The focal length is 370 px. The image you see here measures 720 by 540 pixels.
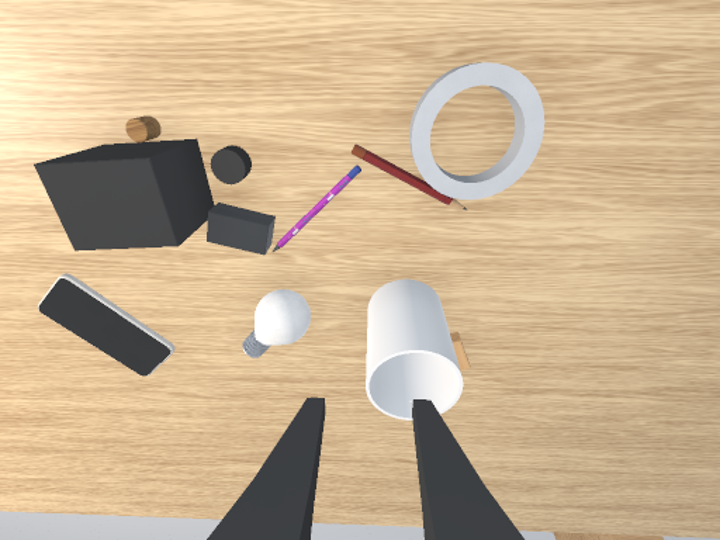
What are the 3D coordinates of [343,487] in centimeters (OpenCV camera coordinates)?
(-2.5, 34.1, 58.0)

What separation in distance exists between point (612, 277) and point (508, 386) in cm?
17.7

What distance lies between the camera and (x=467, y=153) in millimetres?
332

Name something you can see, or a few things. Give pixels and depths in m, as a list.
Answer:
- pencil [404, 176]: 0.335 m
- bulb [277, 321]: 0.361 m
- block [239, 228]: 0.345 m
- mug [402, 331]: 0.320 m
- box [130, 194]: 0.276 m
- pen [318, 207]: 0.354 m

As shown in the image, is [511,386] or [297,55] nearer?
[297,55]

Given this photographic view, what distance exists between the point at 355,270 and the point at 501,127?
7.59 inches

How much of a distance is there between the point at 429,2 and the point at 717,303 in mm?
425

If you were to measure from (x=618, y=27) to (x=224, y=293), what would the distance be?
1.407ft

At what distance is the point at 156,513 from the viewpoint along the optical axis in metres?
0.636

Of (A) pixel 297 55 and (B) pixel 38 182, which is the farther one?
(B) pixel 38 182

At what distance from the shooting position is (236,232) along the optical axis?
347mm

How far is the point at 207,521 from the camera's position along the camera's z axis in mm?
2086

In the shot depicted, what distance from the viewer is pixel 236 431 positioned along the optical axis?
52.5 centimetres

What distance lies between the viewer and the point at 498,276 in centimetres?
39.1

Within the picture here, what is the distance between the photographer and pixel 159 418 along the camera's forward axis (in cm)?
51.7

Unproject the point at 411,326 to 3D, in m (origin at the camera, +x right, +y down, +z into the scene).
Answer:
(0.045, 0.050, 0.323)

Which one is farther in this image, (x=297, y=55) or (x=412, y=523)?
(x=412, y=523)

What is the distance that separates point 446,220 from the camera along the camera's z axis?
0.363 m
